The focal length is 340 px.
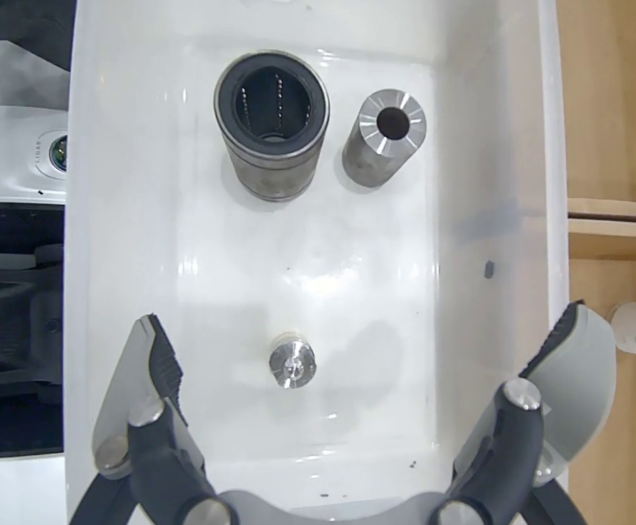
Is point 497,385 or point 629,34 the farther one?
point 629,34

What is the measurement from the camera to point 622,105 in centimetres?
25.6

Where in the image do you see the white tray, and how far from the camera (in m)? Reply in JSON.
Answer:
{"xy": [191, 251], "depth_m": 0.218}

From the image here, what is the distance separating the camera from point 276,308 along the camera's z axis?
0.221m

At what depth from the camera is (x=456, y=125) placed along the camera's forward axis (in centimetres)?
22.0

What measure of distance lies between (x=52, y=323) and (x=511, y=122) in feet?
1.936

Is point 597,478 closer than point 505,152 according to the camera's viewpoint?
No

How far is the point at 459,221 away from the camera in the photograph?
0.697 feet

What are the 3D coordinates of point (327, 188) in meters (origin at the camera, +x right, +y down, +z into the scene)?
(0.006, -0.049, 0.232)

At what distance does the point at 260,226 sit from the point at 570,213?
0.183 meters

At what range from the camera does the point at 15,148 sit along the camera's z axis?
0.432m

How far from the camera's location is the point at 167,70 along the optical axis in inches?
8.89

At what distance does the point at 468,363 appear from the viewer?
196 millimetres

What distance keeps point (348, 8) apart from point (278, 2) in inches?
1.57

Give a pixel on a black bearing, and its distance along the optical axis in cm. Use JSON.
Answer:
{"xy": [271, 125], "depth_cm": 19.8}

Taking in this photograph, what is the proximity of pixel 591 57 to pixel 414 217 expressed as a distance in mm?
209

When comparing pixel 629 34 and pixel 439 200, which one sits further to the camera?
pixel 629 34

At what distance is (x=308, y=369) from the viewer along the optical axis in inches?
6.76

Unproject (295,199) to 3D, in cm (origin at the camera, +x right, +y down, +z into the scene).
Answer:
(-1.5, -4.1, 22.9)

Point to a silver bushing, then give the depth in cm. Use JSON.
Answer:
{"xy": [385, 137], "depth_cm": 19.5}

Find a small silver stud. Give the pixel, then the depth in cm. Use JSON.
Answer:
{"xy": [291, 365], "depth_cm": 16.8}
